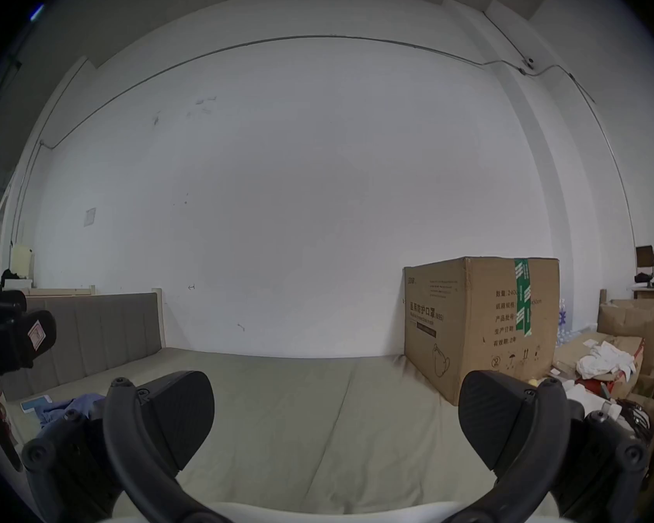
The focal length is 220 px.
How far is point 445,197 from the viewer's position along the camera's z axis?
1227 millimetres

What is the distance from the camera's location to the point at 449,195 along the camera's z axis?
48.36 inches

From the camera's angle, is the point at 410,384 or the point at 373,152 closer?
the point at 410,384

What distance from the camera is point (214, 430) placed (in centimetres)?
44.3

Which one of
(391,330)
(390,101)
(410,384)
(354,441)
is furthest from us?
(390,101)

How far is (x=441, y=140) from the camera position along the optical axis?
126.4 cm

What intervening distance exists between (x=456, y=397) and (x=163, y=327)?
64.21 inches

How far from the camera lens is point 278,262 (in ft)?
3.953

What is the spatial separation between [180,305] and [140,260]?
0.491m

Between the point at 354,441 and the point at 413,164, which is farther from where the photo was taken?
the point at 413,164

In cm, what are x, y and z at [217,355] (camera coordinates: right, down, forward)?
(-63.2, 53.4, 109.5)

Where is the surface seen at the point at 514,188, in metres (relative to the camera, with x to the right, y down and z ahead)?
(1.432, -0.583, 1.234)

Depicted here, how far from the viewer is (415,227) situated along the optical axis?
1.213 meters

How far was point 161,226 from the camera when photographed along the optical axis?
123.1cm

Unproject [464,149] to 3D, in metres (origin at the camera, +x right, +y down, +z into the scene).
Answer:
(0.982, -0.820, 1.258)

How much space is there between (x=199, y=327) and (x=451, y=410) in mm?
1355

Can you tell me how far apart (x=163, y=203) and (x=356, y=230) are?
1.340 m

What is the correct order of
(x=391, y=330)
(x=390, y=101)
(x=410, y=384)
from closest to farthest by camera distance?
1. (x=410, y=384)
2. (x=391, y=330)
3. (x=390, y=101)

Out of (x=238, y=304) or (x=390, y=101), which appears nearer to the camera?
(x=238, y=304)

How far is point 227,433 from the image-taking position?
44.3cm

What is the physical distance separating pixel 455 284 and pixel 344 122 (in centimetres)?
121.9

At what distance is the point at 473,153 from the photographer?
1256 millimetres

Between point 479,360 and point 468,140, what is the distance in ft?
5.008
